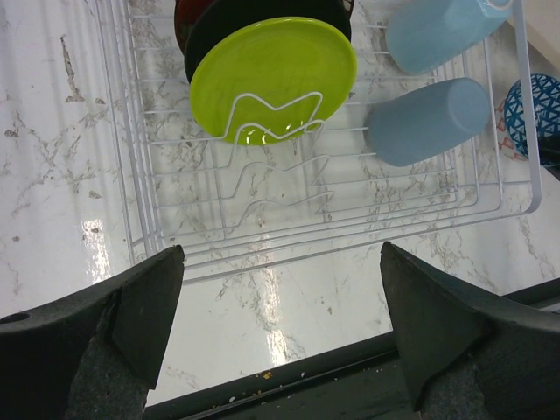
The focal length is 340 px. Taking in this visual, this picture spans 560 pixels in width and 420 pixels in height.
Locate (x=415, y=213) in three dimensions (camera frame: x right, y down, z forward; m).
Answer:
(0.170, 0.002, 0.446)

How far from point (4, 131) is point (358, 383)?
0.46 meters

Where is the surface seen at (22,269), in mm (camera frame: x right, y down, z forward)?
(-238, 52, 307)

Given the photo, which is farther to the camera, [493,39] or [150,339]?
[493,39]

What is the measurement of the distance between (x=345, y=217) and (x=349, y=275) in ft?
0.23

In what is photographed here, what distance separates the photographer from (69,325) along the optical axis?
0.07 m

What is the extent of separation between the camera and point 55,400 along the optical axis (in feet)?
0.23

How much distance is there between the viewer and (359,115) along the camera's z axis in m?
0.42

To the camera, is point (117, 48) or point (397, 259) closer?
point (397, 259)

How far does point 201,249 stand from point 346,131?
8.60 inches

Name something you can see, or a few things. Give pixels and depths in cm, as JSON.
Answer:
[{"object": "green plate", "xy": [272, 80], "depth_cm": 28.4}]

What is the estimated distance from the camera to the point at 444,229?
46.1 centimetres

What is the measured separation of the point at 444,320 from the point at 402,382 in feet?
1.35

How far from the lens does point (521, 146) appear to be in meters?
0.42

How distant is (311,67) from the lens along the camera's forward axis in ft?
0.94

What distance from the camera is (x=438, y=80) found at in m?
0.46

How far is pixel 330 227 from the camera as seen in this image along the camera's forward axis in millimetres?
406

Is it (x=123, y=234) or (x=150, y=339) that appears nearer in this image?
(x=150, y=339)
